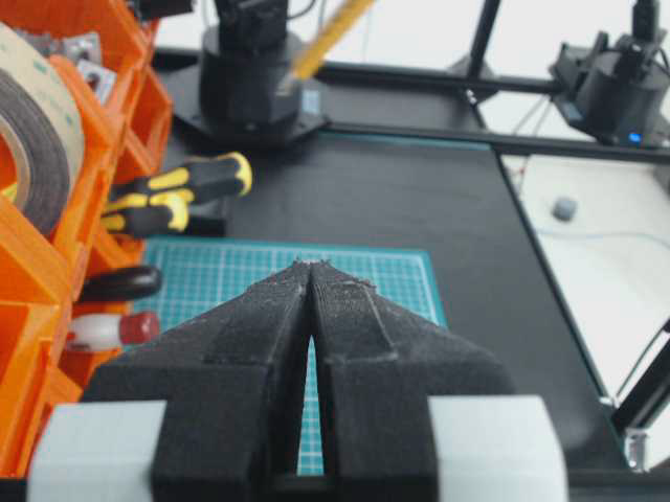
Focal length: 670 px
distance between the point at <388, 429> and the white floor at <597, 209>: 2.260 m.
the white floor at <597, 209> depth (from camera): 2.145 m.
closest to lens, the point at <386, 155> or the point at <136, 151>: The point at <136, 151>.
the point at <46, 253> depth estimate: 0.245 m.
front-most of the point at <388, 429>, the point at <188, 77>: The point at <388, 429>.
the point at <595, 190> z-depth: 2.227 m.
